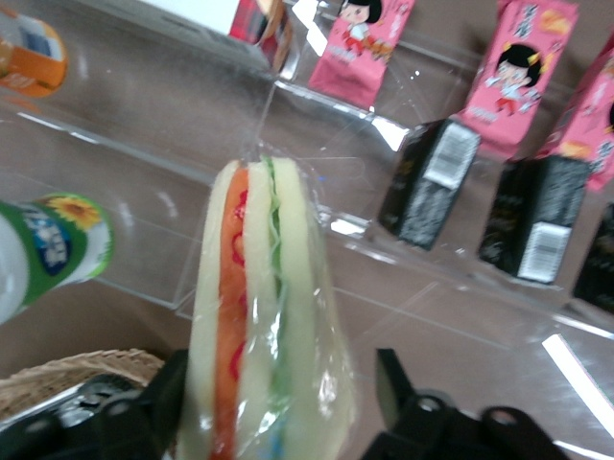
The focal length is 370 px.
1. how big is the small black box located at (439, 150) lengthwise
7.1 cm
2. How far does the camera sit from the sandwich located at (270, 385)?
12.6 cm
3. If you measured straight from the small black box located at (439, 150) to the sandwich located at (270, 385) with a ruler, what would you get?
14.9 cm
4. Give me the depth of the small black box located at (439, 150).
20.2 cm
